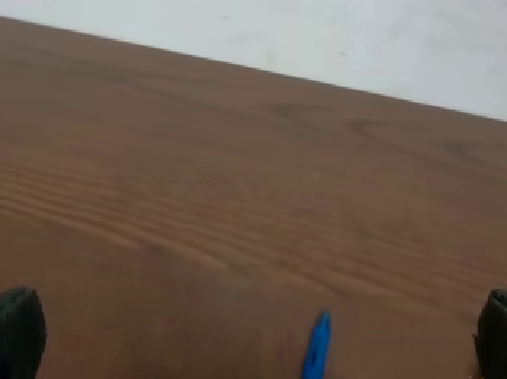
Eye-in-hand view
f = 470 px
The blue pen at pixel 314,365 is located 19.8 centimeters from the end effector's fingertips.
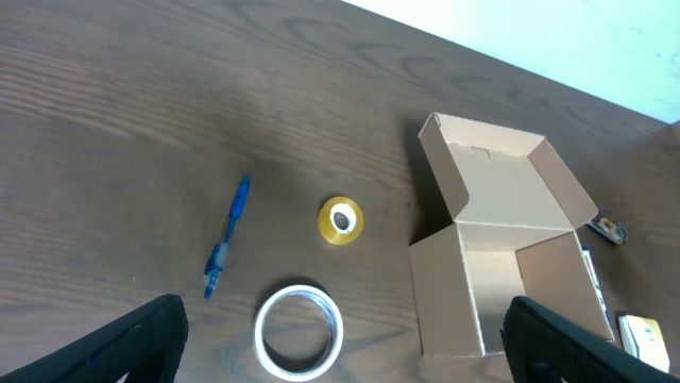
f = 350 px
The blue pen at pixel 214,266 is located 29.2 centimeters from the end effector's fingertips.
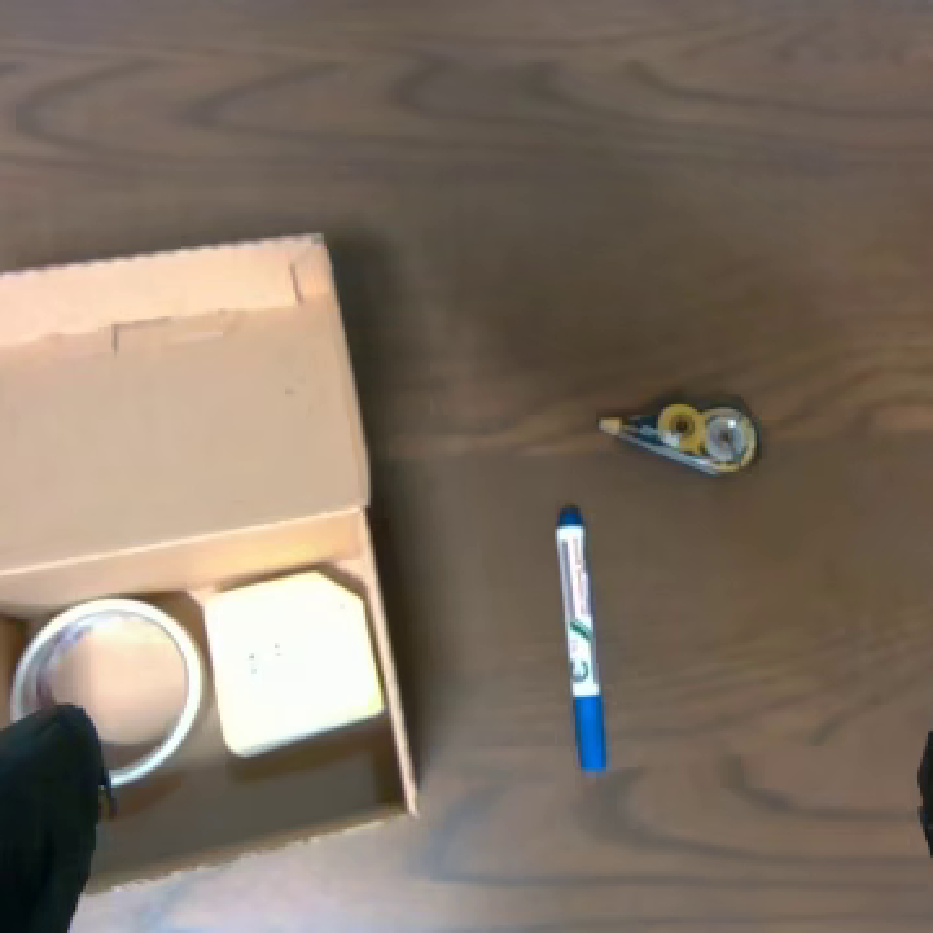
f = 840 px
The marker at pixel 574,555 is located 37.9 centimeters from the end effector's fingertips.
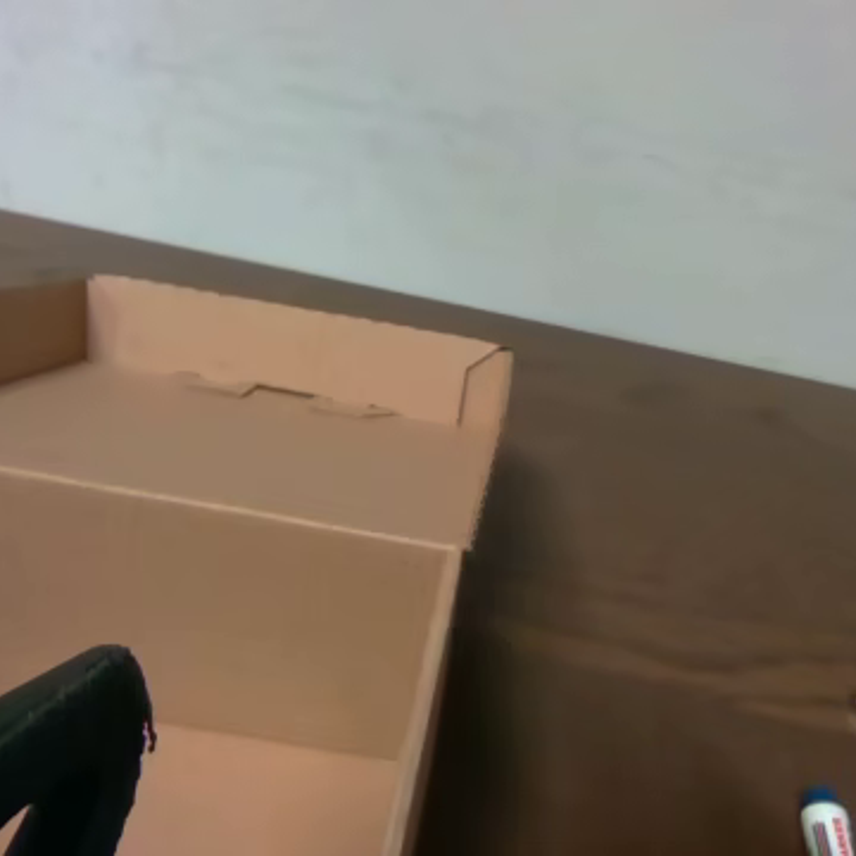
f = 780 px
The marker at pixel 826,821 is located 22.0 centimeters from the end effector's fingertips.
